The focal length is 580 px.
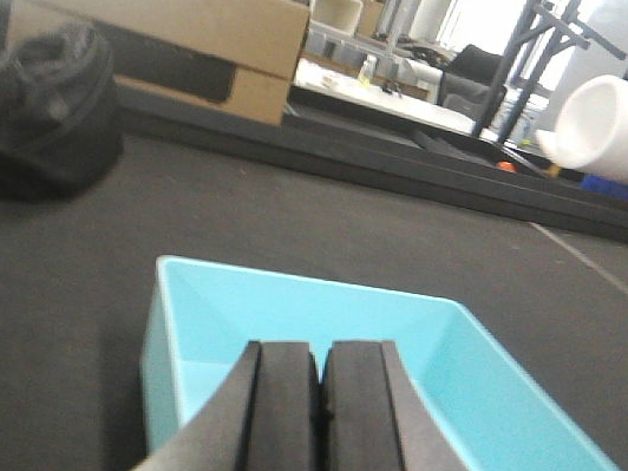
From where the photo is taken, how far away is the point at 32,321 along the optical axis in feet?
1.75

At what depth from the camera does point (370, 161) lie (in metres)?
1.23

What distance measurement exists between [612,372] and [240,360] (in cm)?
87.1

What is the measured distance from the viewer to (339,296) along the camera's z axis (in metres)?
0.57

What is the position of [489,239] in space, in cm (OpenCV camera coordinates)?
(36.2, 0.7, 121.8)

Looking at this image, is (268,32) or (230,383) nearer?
(230,383)

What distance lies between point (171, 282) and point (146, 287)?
0.479ft

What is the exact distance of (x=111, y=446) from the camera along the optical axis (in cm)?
44.1

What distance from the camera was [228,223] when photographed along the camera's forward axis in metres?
0.85

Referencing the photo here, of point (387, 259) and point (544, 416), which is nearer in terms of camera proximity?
point (544, 416)

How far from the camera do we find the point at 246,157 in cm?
114.5

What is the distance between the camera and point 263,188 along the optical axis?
103.6 cm

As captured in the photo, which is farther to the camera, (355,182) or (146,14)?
(355,182)

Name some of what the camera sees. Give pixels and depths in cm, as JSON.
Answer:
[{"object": "bin stand cardboard boxes", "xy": [170, 13], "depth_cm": 99.8}, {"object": "white roll", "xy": [623, 125], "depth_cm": 179.8}]

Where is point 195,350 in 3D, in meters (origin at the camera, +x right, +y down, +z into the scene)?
(-0.109, 0.105, 0.545)

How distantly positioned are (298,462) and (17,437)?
16.08 inches

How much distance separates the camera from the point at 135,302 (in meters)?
0.61

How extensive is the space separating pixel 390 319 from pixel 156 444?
267 mm
